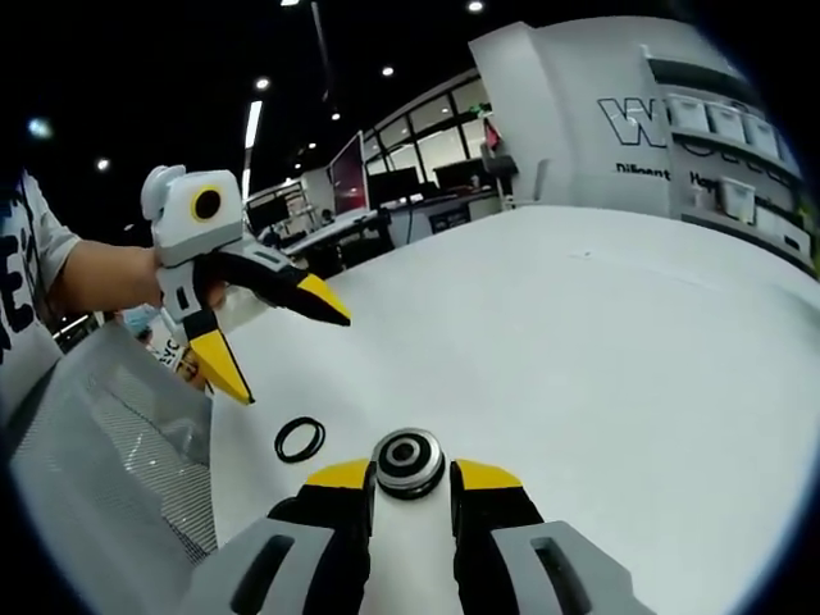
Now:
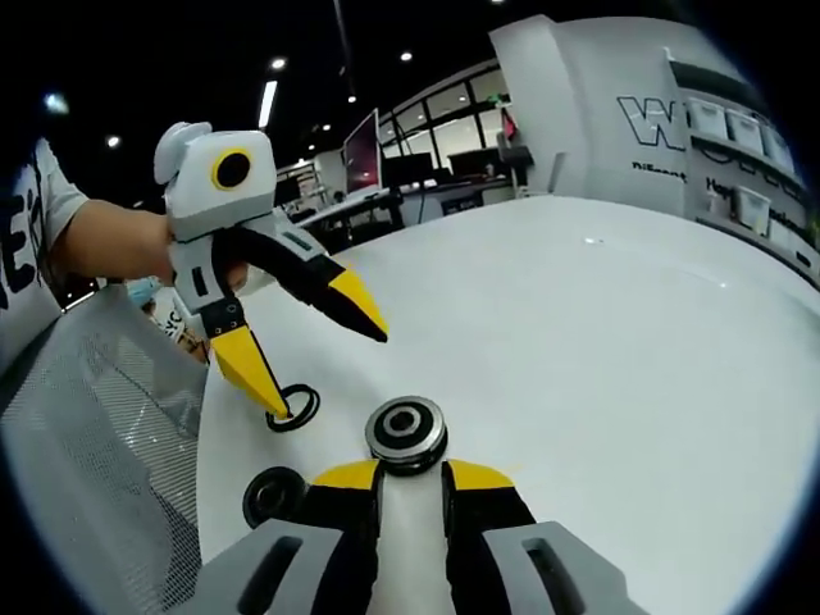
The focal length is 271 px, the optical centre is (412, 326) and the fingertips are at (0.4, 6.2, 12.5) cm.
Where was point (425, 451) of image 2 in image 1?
[425, 478]
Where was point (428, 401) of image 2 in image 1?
[426, 432]
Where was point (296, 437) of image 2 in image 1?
[305, 467]
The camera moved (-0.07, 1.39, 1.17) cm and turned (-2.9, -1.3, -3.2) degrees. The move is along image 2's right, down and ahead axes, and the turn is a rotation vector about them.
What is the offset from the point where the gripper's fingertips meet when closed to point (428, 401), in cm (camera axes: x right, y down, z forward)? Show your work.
Same point in image 1: (426, 432)
Lens distortion: too large to triangulate
Depth by eye: about 14.1 cm
Right of the camera = (x - centre x) * depth / focal length = (428 - 412) * 14.1 / 271 = 0.8 cm
Down from the camera = (y - centre y) * depth / focal length = (401 - 326) * 14.1 / 271 = 3.9 cm
From the fingertips = (right, down, depth) - fingertips = (0.8, 3.9, 14.1) - (0.4, 6.2, 12.5) = (0.4, -2.3, 1.6) cm
Between the fingers? no
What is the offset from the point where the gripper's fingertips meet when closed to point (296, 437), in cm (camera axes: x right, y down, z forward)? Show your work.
Same point in image 1: (305, 467)
Lens distortion: too large to triangulate
Depth by eye: about 15.9 cm
Right of the camera: about -7.8 cm
Down from the camera: about 7.4 cm
From the fingertips = (right, down, depth) - fingertips = (-7.8, 7.4, 15.9) - (0.4, 6.2, 12.5) = (-8.2, 1.2, 3.4) cm
Between the fingers? no
